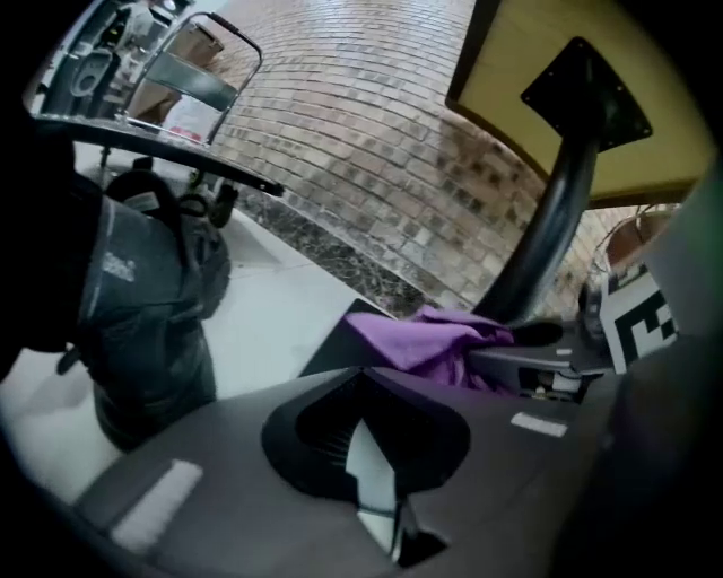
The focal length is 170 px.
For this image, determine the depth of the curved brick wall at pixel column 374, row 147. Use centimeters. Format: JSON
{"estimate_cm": 48}
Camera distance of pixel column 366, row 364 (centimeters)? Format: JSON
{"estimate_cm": 23}
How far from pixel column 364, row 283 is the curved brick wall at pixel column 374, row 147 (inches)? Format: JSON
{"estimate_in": 19}
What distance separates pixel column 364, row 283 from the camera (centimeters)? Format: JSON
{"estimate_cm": 56}
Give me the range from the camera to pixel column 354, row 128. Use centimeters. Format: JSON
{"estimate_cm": 48}
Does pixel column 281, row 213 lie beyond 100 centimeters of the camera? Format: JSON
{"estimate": false}
